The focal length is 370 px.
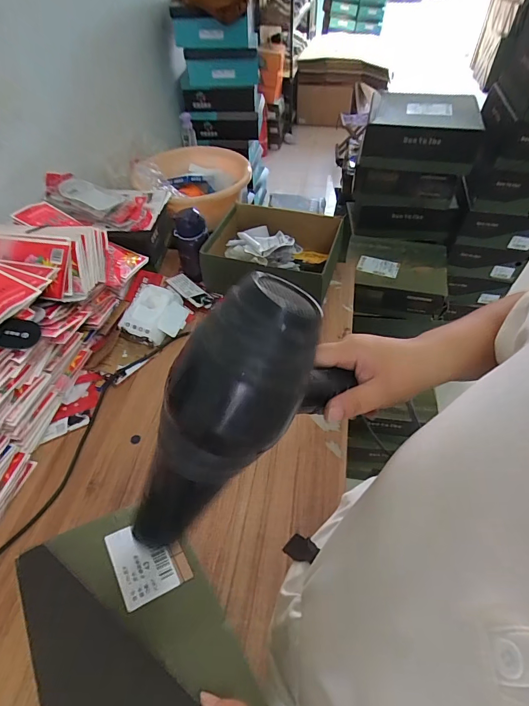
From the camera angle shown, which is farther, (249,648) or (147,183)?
(147,183)

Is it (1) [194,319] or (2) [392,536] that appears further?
(1) [194,319]

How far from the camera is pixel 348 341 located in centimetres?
31.1

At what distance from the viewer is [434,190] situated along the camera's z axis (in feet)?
3.884

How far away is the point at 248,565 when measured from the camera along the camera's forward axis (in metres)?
0.608

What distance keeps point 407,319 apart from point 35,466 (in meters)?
1.078

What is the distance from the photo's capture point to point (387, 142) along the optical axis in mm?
1088

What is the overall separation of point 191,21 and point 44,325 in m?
1.581

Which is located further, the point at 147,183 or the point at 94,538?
the point at 147,183

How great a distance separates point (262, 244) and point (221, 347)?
742mm

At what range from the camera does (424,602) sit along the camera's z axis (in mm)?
191

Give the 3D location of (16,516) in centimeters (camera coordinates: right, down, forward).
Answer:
(-44.8, 29.4, 68.0)

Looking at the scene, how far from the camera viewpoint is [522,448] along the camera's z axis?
0.200m

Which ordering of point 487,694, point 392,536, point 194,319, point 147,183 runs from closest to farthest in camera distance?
point 487,694 < point 392,536 < point 194,319 < point 147,183

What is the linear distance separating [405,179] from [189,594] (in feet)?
4.087

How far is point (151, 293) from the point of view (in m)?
0.917

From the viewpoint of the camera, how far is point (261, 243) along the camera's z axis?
2.995 ft

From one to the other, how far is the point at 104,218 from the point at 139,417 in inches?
21.65

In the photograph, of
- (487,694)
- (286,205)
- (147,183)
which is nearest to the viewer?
(487,694)

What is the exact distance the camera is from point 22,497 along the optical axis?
70.0 centimetres

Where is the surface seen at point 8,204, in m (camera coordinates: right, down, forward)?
(-0.652, -0.381, 0.945)

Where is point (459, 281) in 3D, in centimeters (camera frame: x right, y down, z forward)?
(71.5, -26.2, 134.8)

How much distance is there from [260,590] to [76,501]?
0.361 metres
